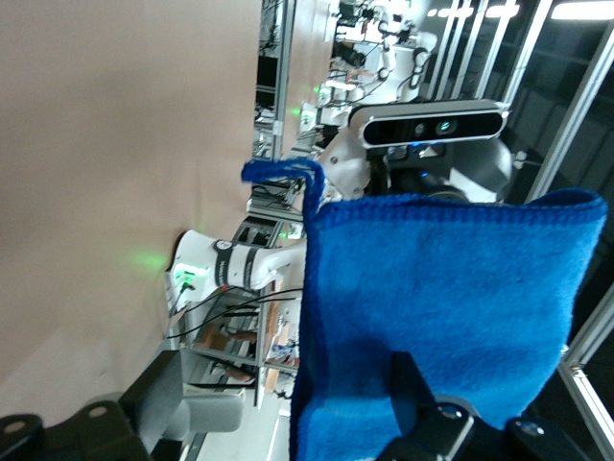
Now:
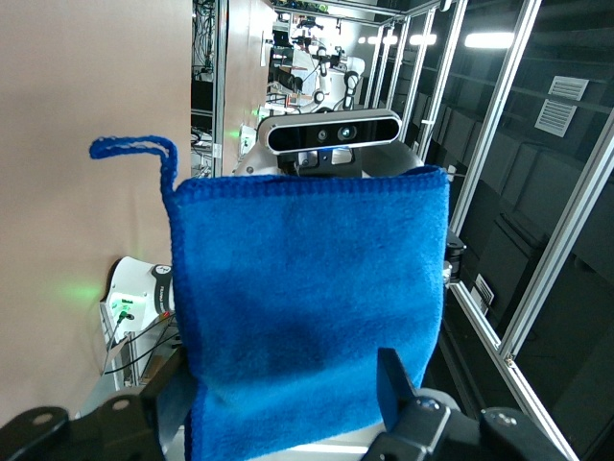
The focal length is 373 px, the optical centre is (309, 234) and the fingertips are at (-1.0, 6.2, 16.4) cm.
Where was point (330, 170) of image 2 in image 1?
[420, 164]
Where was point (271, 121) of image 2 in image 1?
[365, 112]
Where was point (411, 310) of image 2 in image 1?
[534, 343]
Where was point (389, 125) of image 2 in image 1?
[493, 119]
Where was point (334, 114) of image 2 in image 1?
[431, 106]
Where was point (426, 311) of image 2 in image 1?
[550, 345]
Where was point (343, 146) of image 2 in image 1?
[439, 141]
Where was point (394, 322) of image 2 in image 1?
[515, 354]
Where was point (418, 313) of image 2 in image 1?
[542, 346]
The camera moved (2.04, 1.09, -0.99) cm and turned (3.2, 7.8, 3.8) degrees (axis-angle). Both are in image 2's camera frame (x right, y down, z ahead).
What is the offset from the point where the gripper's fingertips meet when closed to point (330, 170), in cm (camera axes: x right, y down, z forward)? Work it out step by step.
Match in image 1: (420, 164)
Lens distortion: small
Corrected for the turn = (420, 164) rotated by (-3.2, -7.8, -3.8) degrees = (362, 182)
Parallax in x = 362 - 330 = 32 px
Pixels from centre = 362 - 309 = 53 px
Depth = (focal length * move right - pixels from centre * move ahead) / parallax = (373 * 2.04 - 53 * (-0.99)) / 32 = (760.92 - (-52.47)) / 32 = 813.39 / 32 = 25.4 cm
Right of the camera = (x - centre x) * depth / focal length = (330 - 309) * 25.4 / 373 = 1.4 cm
Down from the camera = (y - centre y) * depth / focal length = (170 - 234) * 25.4 / 373 = -4.4 cm
Offset = (right, down, depth) - fingertips = (1.4, -4.4, 25.4) - (-1.0, 6.2, 16.4) = (2.4, -10.6, 9.0) cm
Would closing now pinch that exact spot? no
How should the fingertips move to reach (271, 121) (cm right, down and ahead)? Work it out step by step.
Match in image 1: (365, 112)
Lens distortion: small
Corrected for the turn = (365, 112) rotated by (-3.2, -7.8, -3.8) degrees = (306, 134)
Parallax in x = 306 - 271 = 35 px
Pixels from centre = 306 - 309 = -3 px
Depth = (focal length * move right - pixels from centre * move ahead) / parallax = (373 * 2.04 - (-3) * (-0.99)) / 35 = (760.92 - 2.97) / 35 = 757.95 / 35 = 21.7 cm
Right of the camera = (x - centre x) * depth / focal length = (271 - 309) * 21.7 / 373 = -2.2 cm
Down from the camera = (y - centre y) * depth / focal length = (121 - 234) * 21.7 / 373 = -6.6 cm
Offset = (right, down, depth) - fingertips = (-2.2, -6.6, 21.7) - (-1.0, 6.2, 16.4) = (-1.2, -12.8, 5.3) cm
Would closing now pinch that exact spot? no
